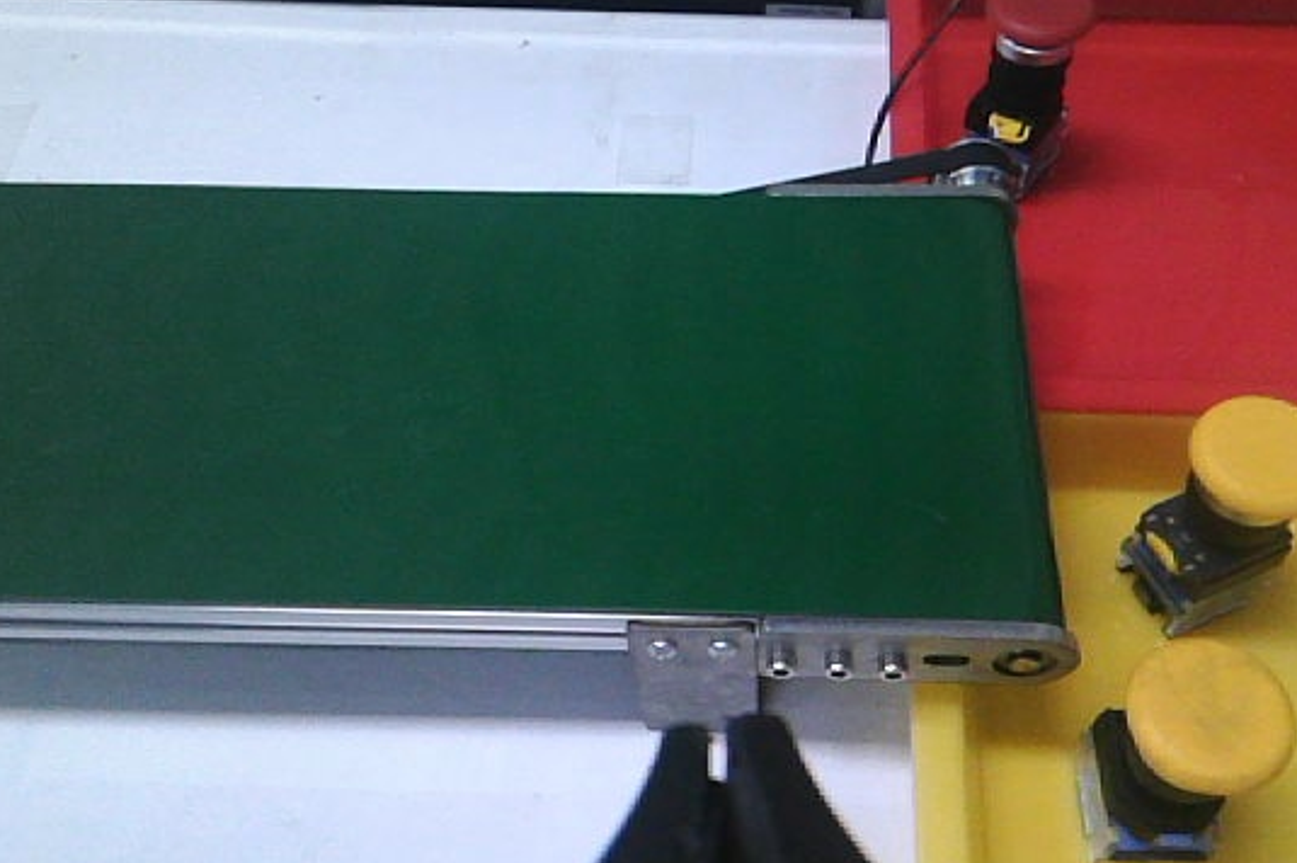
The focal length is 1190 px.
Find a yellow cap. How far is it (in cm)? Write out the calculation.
Pixel: (1208, 716)
Opposite edges: (1185, 640), (1236, 792)
Size in pixels = √((1236 - 1185)² + (792 - 640)²) = 160 px
Real size ≈ 3.6 cm
Depth = focal length × real size / size in pixels = 1190 × 3.6 / 160 = 26.8 cm
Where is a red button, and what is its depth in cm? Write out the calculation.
Pixel: (1043, 8)
Opposite edges: (987, 8), (1094, 8)
Size in pixels = 1094 - 987 = 107 px
Real size ≈ 3.6 cm
Depth = focal length × real size / size in pixels = 1190 × 3.6 / 107 = 40.0 cm
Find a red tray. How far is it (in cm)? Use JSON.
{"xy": [1269, 212], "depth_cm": 46.7}
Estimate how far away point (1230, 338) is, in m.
0.43
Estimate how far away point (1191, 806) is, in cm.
29.6
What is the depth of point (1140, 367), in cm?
42.7
